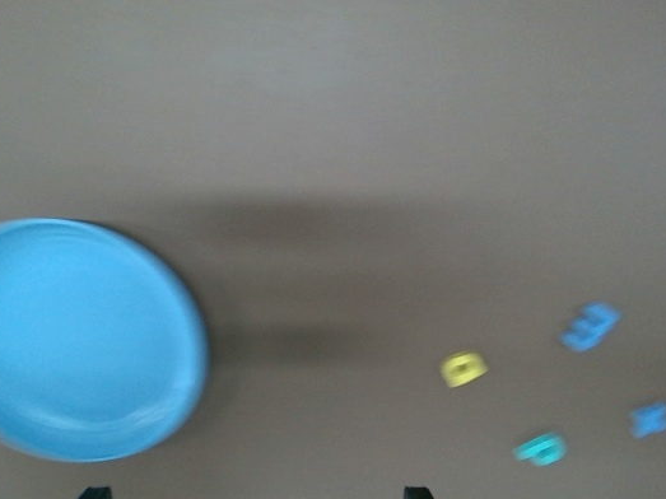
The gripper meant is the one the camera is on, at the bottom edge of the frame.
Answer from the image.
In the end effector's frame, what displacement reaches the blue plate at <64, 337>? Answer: Left by 166 mm, up by 22 mm and forward by 220 mm.
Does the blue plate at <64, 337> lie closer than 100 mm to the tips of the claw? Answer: No.
